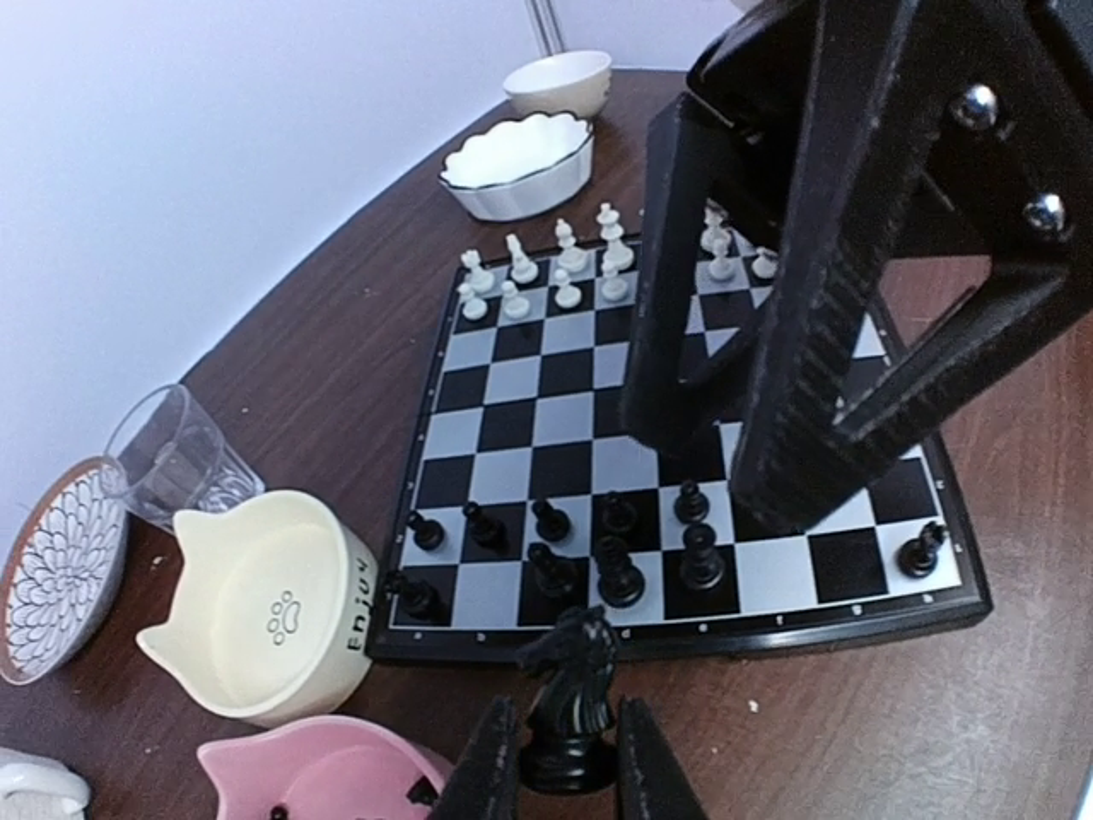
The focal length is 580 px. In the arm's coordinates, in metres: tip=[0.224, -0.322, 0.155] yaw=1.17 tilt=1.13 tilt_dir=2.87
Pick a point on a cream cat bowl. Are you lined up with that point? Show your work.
Cream cat bowl: pixel (260, 639)
Going straight down, the gripper lands at: (660, 779)
Gap right in the image ~ -0.209 m
Gap up in the image ~ 0.062 m
Image right, in the arm's axes = (cos(yaw), sin(yaw)) = (cos(1.17), sin(1.17)) = (0.390, 0.921)
Image up, in the arm's axes = (-sin(yaw), cos(yaw)) = (-0.921, 0.390)
Move = gap right * image right + gap up * image up = -0.209 * (0.390, 0.921) + 0.062 * (-0.921, 0.390) = (-0.139, -0.168) m
New position = tip + move = (0.224, -0.322) + (-0.139, -0.168) = (0.085, -0.490) m
Length of the move = sqrt((-0.139)**2 + (-0.168)**2) = 0.218 m
Lined up (within 0.02 m)? 0.218 >= 0.02, so no
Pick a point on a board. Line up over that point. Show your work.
Board: pixel (518, 426)
Going straight down, the gripper lands at: (660, 779)
Gap right in the image ~ -0.060 m
Gap up in the image ~ 0.175 m
Image right, in the arm's axes = (cos(yaw), sin(yaw)) = (cos(1.17), sin(1.17)) = (0.390, 0.921)
Image up, in the arm's axes = (-sin(yaw), cos(yaw)) = (-0.921, 0.390)
Move = gap right * image right + gap up * image up = -0.060 * (0.390, 0.921) + 0.175 * (-0.921, 0.390) = (-0.185, 0.013) m
New position = tip + move = (0.224, -0.322) + (-0.185, 0.013) = (0.039, -0.309) m
Length of the move = sqrt((-0.185)**2 + 0.013**2) = 0.185 m
Lined up already (within 0.02 m)? 0.185 >= 0.02, so no
